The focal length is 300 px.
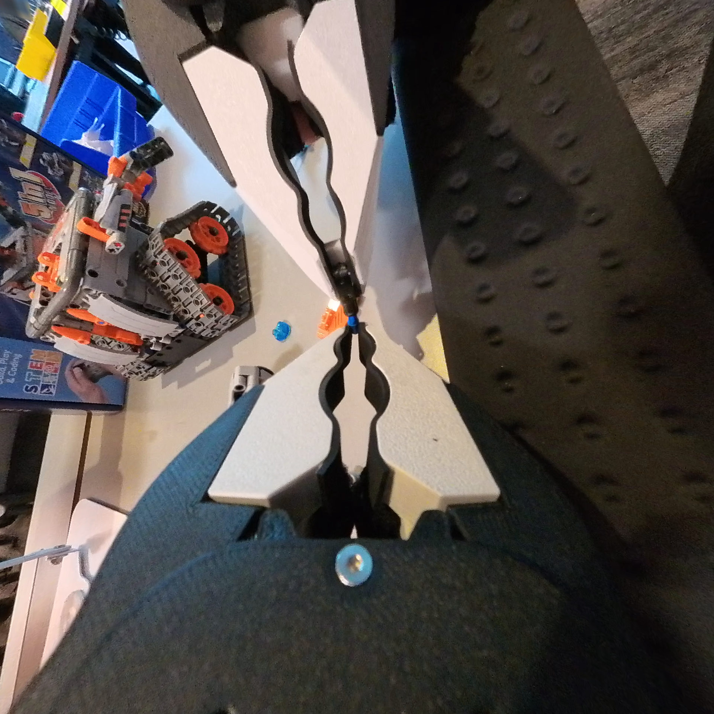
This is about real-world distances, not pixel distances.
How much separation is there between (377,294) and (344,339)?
9.2cm

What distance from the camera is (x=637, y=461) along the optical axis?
10.5 cm

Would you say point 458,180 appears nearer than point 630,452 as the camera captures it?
No

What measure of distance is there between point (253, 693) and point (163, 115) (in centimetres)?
72.1

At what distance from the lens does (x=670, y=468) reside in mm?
101

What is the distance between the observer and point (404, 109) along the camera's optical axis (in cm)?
19.7

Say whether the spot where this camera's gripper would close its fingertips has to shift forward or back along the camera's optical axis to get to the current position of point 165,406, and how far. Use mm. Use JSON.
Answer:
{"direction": "forward", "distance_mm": 169}

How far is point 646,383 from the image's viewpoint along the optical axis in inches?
4.27

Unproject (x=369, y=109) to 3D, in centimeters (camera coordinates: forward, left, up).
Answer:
(11.2, -0.5, 9.3)

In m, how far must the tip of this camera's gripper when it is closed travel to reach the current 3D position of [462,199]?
0.089

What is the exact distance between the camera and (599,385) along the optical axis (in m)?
0.115

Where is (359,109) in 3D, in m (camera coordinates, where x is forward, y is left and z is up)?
(0.112, -0.001, 0.093)

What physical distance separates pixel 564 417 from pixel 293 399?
0.347 feet

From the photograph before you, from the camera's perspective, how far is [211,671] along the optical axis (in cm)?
3.9

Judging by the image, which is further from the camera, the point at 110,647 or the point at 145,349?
the point at 145,349

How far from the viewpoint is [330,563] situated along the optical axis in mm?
50

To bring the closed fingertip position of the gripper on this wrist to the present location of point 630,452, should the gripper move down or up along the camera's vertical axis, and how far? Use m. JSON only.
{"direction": "down", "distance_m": 0.049}

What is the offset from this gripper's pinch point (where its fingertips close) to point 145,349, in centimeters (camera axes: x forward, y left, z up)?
(12.4, 19.4, -0.8)

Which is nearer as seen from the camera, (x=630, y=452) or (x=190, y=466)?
(x=190, y=466)

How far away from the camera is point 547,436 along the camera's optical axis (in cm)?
12.0

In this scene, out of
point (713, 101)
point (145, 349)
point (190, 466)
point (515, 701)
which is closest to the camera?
point (515, 701)

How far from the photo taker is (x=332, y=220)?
0.241 m

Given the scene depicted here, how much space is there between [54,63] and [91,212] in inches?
98.26

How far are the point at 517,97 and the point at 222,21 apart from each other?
14.2 cm

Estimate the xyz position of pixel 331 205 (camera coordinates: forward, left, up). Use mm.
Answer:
(245, 20, 124)

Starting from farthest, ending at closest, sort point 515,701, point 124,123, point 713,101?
point 124,123 → point 713,101 → point 515,701

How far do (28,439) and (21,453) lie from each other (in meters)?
0.050
